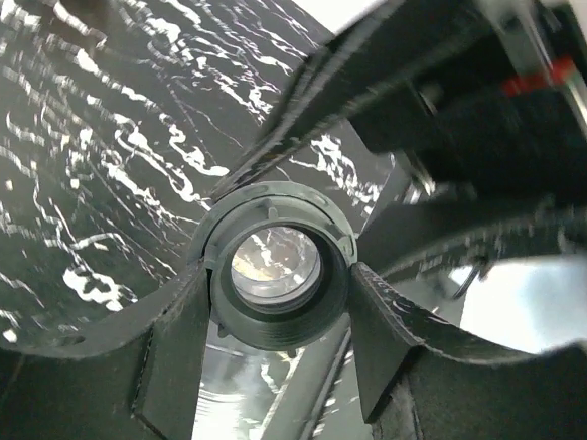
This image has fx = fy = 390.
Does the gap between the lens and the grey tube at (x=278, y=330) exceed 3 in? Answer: Yep
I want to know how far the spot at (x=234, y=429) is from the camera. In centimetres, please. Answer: 31
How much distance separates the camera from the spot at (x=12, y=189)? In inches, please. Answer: 12
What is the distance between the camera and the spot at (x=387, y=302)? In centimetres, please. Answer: 10
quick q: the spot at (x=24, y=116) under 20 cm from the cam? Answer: Nope
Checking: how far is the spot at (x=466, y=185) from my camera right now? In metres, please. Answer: 0.17
